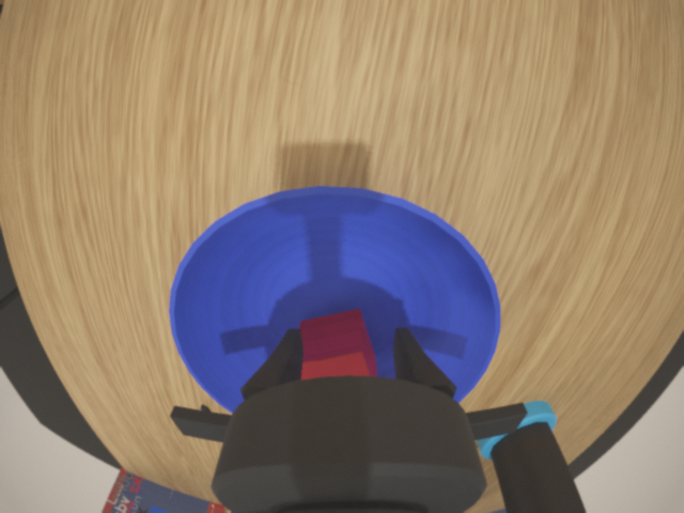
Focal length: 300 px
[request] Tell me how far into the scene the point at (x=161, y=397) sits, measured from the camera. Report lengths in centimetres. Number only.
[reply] 23.9
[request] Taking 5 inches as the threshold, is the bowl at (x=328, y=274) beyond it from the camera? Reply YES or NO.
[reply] YES
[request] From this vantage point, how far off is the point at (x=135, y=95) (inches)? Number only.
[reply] 5.0
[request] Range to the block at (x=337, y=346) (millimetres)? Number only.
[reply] 151
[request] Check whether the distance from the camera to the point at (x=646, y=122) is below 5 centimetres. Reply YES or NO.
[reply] NO
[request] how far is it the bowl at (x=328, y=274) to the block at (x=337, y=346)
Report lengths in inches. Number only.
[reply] 1.6
